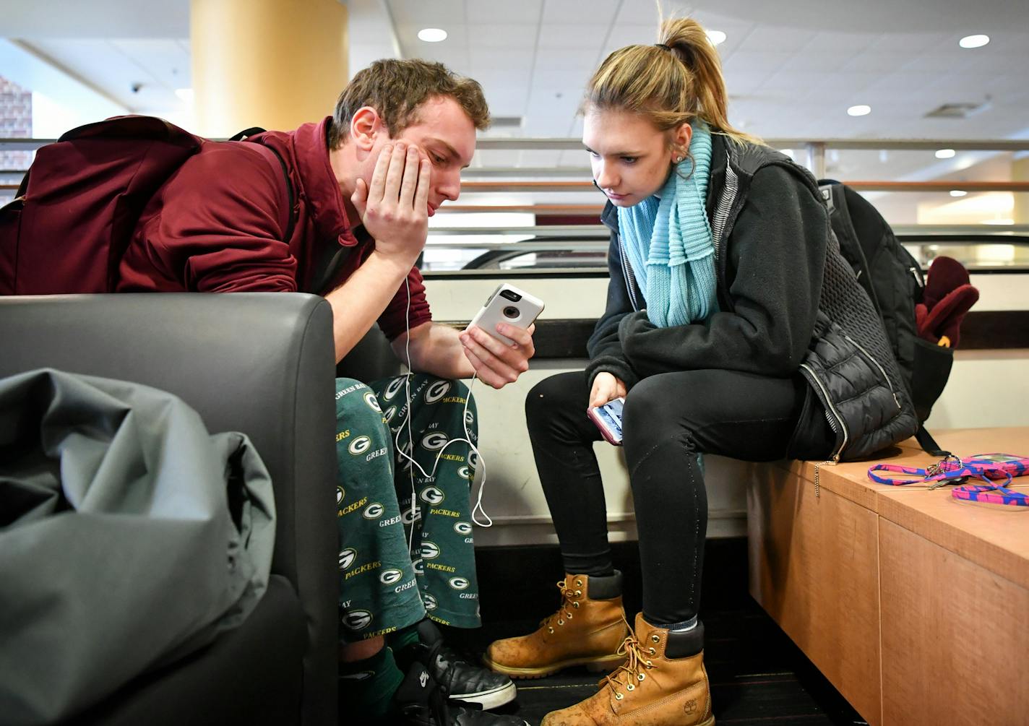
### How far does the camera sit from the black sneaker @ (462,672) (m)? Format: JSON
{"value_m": 1.64}

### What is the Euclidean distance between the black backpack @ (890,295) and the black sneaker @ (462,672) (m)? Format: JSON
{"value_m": 1.00}

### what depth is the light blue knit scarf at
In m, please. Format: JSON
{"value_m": 1.77}

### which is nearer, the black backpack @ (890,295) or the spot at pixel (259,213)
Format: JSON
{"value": "spot at pixel (259,213)"}

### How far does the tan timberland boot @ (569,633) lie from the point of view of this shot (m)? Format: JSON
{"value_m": 1.82}

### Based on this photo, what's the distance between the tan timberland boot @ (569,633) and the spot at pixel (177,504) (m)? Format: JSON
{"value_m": 0.95}

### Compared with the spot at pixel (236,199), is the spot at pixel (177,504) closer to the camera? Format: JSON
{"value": true}

